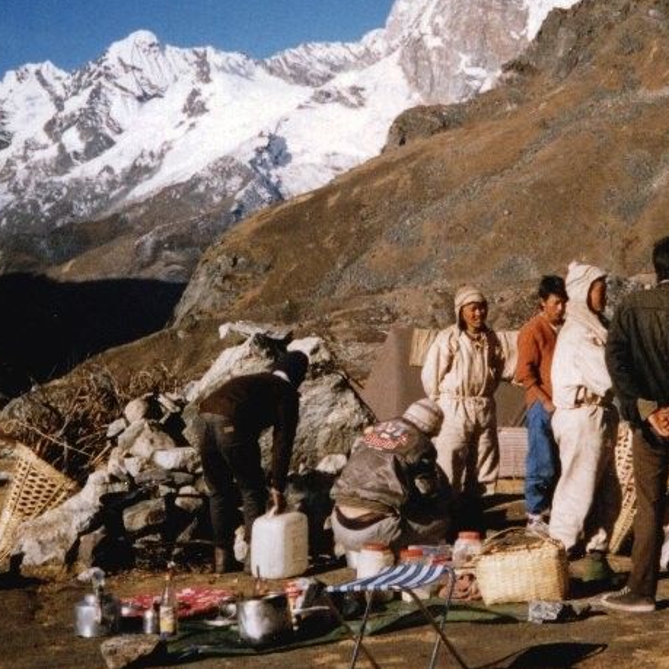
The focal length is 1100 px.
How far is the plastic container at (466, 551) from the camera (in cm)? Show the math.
Edges: (466, 531), (466, 567)
True span ≈ 23.8 cm
Span in the image = 567 − 531 = 36 px
Distance from the camera = focal length × true span ÷ span in the image = 1100 × 23.8 ÷ 36 = 727.2 cm
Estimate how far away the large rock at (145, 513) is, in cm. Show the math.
Edges: (125, 521), (166, 508)
True span ≈ 34.3 cm
Span in the image = √((166 − 125)² + (521 − 508)²) = 43 px
Distance from the camera = focal length × true span ÷ span in the image = 1100 × 34.3 ÷ 43 = 877.4 cm
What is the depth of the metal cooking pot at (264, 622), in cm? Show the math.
Edges: (236, 619), (292, 619)
True span ≈ 30.3 cm
Span in the image = 292 − 236 = 56 px
Distance from the camera = focal length × true span ÷ span in the image = 1100 × 30.3 ÷ 56 = 595.2 cm
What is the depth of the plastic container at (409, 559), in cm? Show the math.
Edges: (415, 545), (422, 598)
True span ≈ 34.4 cm
Span in the image = √((422 − 415)² + (598 − 545)²) = 53 px
Distance from the camera = focal length × true span ÷ span in the image = 1100 × 34.4 ÷ 53 = 714.0 cm
